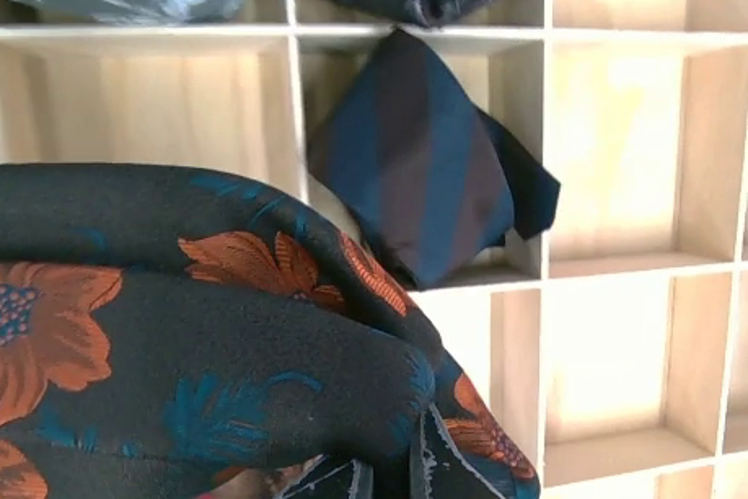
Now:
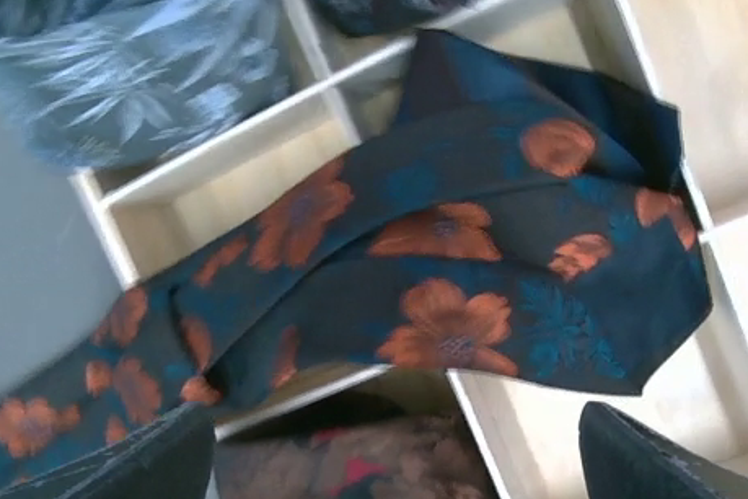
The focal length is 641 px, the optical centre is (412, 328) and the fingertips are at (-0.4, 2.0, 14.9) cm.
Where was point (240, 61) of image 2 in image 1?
out of view
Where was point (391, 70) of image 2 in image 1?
[341, 44]
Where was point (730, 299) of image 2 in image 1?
[539, 334]
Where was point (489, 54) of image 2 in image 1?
[452, 76]
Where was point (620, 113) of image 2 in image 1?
[509, 164]
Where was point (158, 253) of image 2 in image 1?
[16, 103]
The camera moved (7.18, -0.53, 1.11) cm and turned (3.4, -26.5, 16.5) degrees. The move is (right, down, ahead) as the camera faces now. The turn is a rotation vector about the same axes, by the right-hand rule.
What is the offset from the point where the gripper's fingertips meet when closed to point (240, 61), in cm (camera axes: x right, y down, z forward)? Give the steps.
Match in image 1: out of view, so can't triangulate
Depth ≈ 22.9 cm
Right of the camera = (x - centre x) * depth / focal length = (240 - 412) * 22.9 / 641 = -6.1 cm
Down from the camera = (y - centre y) * depth / focal length = (61 - 328) * 22.9 / 641 = -9.5 cm
From the fingertips = (right, down, depth) - fingertips = (-6.1, -9.5, 22.9) - (-0.4, 2.0, 14.9) = (-5.7, -11.5, 8.0) cm
If I closed now, would that point be between the fingertips? no
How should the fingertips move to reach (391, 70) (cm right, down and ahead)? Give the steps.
Match in image 1: (341, 44)
Lens distortion: small
Without the rotation = (341, 44) rotated by (-3.4, 26.5, -16.5) degrees = (565, 70)
Parallax in x = 565 - 391 = 174 px
Pixels from centre = 565 - 412 = 153 px
Depth = (focal length * move right - pixels from centre * move ahead) / parallax = (641 * 7.18 - 153 * 1.11) / 174 = (4602.38 - 169.83) / 174 = 4432.55 / 174 = 25.5 cm
Right of the camera = (x - centre x) * depth / focal length = (391 - 412) * 25.5 / 641 = -0.8 cm
Down from the camera = (y - centre y) * depth / focal length = (70 - 328) * 25.5 / 641 = -10.3 cm
From the fingertips = (right, down, depth) - fingertips = (-0.8, -10.3, 25.5) - (-0.4, 2.0, 14.9) = (-0.4, -12.3, 10.6) cm
If I closed now, would that point be between the fingertips? no
